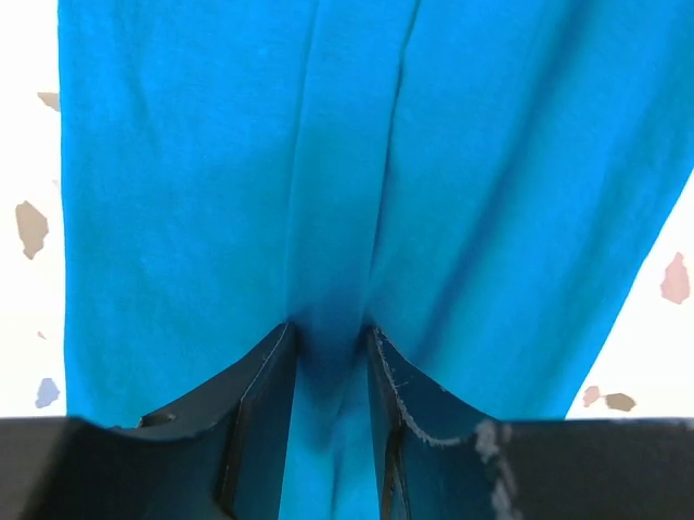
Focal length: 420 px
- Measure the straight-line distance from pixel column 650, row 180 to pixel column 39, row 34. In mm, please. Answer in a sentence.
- Taking depth into account, pixel column 650, row 180 and pixel column 39, row 34 are 191 millimeters apart.
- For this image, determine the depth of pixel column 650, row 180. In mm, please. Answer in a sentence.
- The image puts pixel column 650, row 180 at a depth of 136 millimeters.
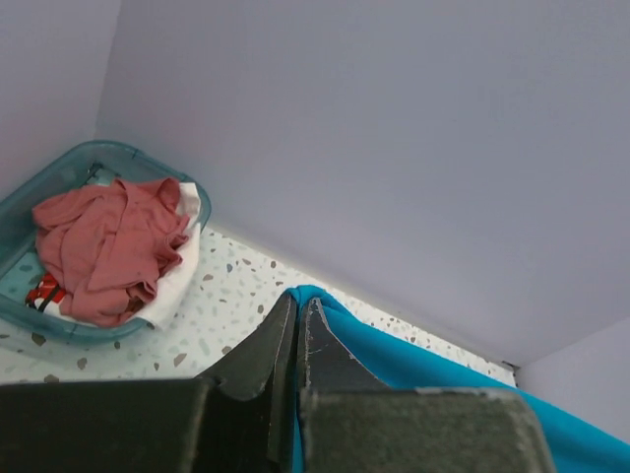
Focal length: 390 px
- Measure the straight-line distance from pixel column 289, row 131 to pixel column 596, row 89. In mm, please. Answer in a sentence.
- Taking depth into account, pixel column 289, row 131 and pixel column 596, row 89 are 470 millimeters apart.
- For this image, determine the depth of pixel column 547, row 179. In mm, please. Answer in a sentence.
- The image puts pixel column 547, row 179 at a depth of 664 millimeters.
